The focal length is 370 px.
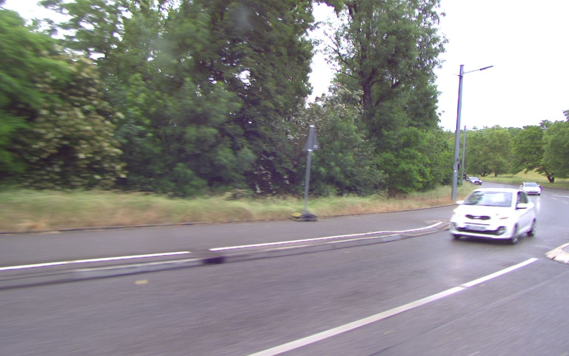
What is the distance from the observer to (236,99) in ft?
51.0

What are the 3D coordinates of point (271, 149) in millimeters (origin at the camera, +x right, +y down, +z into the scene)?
(-668, -1352, 18410)

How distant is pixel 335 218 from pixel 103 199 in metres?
7.21

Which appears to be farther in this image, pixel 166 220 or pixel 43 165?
pixel 43 165

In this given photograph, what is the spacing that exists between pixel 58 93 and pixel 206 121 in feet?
16.0

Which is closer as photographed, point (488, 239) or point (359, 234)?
point (359, 234)

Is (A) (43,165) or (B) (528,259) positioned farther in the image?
(A) (43,165)

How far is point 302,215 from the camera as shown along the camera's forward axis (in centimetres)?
1182

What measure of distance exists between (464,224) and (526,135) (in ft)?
235

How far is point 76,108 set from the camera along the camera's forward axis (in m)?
11.8

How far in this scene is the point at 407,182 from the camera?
85.5 ft

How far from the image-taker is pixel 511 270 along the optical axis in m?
6.80

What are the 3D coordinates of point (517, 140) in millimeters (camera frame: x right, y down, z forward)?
(43353, -6764, 71272)

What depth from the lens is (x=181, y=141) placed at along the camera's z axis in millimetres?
14452

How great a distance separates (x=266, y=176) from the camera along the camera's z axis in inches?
725

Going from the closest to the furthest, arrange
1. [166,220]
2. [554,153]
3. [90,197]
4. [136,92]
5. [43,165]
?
[90,197]
[166,220]
[43,165]
[136,92]
[554,153]

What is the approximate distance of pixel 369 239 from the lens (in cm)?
986

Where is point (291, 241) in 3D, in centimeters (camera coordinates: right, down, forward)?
(14, 136, 825)

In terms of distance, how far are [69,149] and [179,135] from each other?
13.1ft

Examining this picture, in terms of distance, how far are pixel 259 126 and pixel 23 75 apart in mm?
8640

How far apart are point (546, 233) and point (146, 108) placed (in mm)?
14148

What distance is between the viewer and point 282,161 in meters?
17.8

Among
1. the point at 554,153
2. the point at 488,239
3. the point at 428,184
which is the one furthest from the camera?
the point at 554,153
